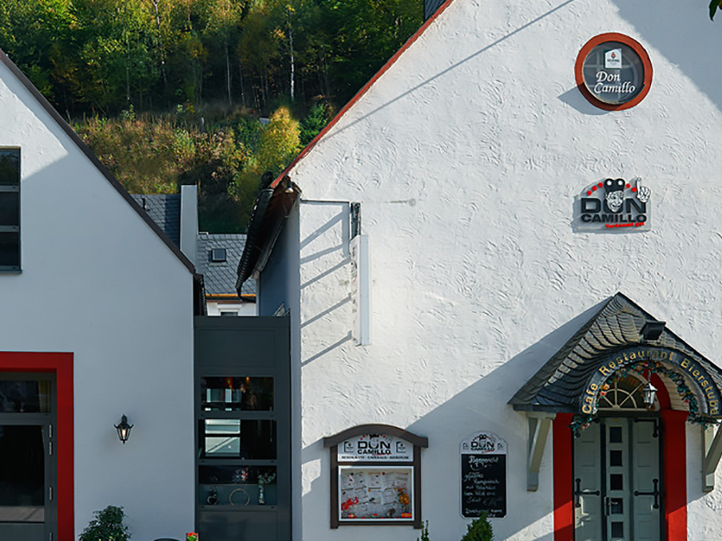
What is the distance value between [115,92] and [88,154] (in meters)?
47.6

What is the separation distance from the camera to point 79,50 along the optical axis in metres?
62.2

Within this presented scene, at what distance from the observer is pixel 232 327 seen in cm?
1650

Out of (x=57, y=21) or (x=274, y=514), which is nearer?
(x=274, y=514)

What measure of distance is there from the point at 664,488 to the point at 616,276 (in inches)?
112

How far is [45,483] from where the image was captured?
1640cm

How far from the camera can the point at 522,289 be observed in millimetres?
15583

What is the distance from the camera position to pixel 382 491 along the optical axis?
49.8 ft

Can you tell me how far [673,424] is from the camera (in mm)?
15672

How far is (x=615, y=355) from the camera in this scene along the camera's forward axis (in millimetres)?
14277

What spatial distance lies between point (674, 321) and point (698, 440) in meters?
1.56

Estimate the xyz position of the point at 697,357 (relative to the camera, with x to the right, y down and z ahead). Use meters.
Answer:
(4.04, 1.05, 14.43)

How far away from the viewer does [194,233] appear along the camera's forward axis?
104 ft

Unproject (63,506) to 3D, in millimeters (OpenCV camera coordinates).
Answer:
(-4141, 3287, 16039)

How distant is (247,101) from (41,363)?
4919 centimetres

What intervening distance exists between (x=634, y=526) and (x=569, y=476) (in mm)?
1118

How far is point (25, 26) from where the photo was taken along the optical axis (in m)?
62.9

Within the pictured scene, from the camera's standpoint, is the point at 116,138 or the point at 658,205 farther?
the point at 116,138

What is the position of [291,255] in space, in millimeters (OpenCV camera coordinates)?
(-983, -210, 16487)

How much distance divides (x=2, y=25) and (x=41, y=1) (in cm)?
283

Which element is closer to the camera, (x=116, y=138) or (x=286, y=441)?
(x=286, y=441)
